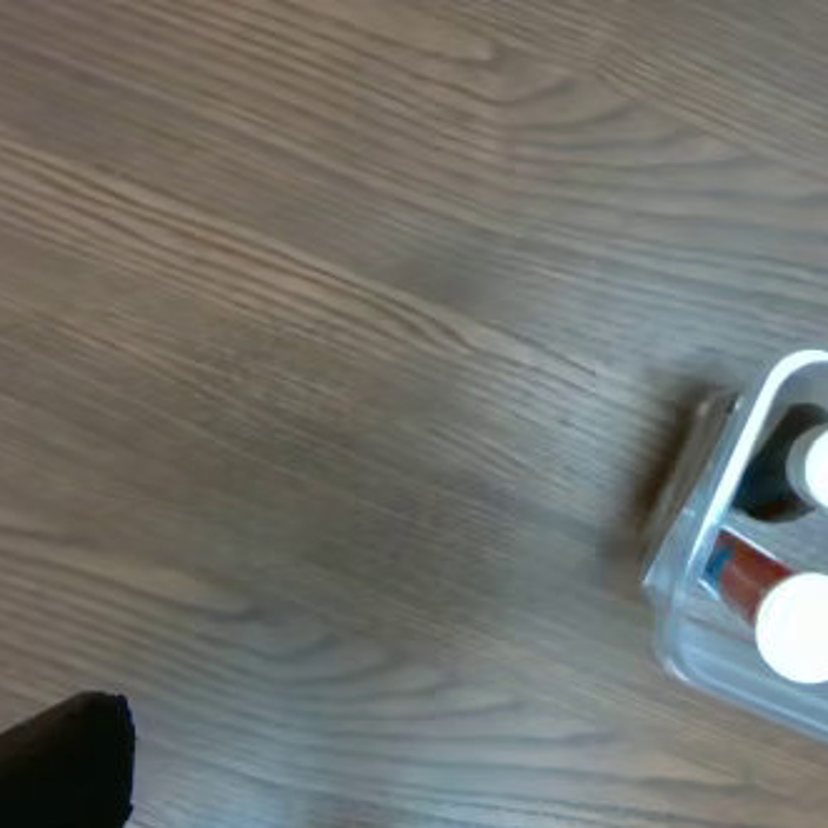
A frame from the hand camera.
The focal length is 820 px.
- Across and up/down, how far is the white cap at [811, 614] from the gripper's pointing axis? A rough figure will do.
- Right 9 cm, down 8 cm
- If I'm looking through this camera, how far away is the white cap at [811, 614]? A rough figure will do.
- 25 cm
